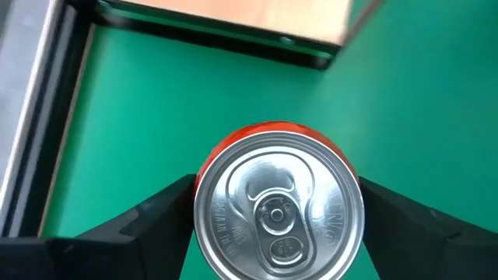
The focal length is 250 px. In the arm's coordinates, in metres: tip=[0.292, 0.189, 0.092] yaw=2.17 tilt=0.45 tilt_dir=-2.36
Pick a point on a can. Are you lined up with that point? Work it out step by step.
Can: at (278, 213)
Spot straight below the gripper: (274, 186)
Offset right in the image ≈ 0.001 m
Offset up in the image ≈ -0.007 m
Image right, in the arm's axes = (cos(yaw), sin(yaw)) = (cos(2.17), sin(2.17)) = (-0.564, 0.826)
Image up, in the arm's axes = (-sin(yaw), cos(yaw)) = (-0.826, -0.564)
Move = offset right × image right + offset up × image up = 0.001 × (-0.564, 0.826) + (-0.007) × (-0.826, -0.564) = (0.005, 0.005) m
Goal = tip + move = (0.292, 0.189) + (0.005, 0.005) = (0.297, 0.194) m
Distance to move = √(0.005² + 0.005²) = 0.007 m
Lined up (within 0.02 m)? 0.007 < 0.02, so yes
